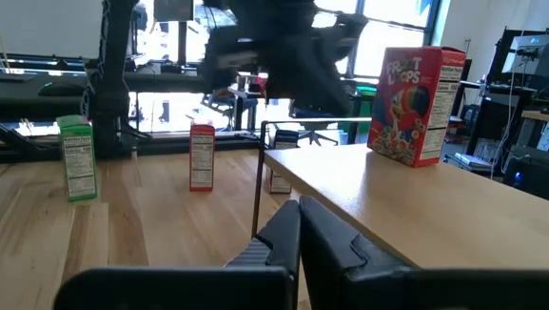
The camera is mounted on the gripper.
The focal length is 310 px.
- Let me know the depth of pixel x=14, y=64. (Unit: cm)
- 315.0 centimeters, roughly.
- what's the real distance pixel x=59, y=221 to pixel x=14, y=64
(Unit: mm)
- That's roughly 3778 millimeters.
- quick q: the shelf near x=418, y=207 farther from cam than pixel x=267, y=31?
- Nope.
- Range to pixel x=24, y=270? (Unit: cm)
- Looks like 33.5 centimeters.
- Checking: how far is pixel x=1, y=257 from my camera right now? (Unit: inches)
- Its depth is about 13.8 inches.
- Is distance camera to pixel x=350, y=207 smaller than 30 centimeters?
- Yep.
